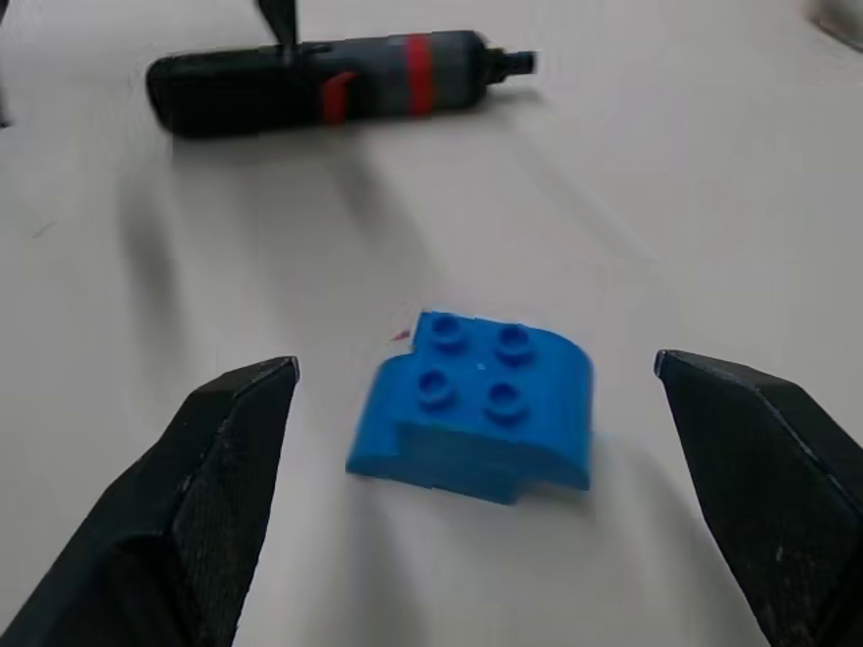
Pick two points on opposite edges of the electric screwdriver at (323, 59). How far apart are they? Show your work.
Physical span ≈ 14.8 cm
Edges: (147, 79), (485, 41)
Span in pixels = √((485 − 147)² + (79 − 41)²) = 340 px
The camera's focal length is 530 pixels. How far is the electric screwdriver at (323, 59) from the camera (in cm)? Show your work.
Depth = focal length × physical span / span in pixels = 530 × 14.8 / 340 = 23.1 cm
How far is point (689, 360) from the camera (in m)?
0.093
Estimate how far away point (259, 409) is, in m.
0.082
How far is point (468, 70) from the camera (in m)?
0.237
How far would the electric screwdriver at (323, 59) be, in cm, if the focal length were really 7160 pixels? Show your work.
Depth = focal length × physical span / span in pixels = 7160 × 14.8 / 340 = 311.7 cm
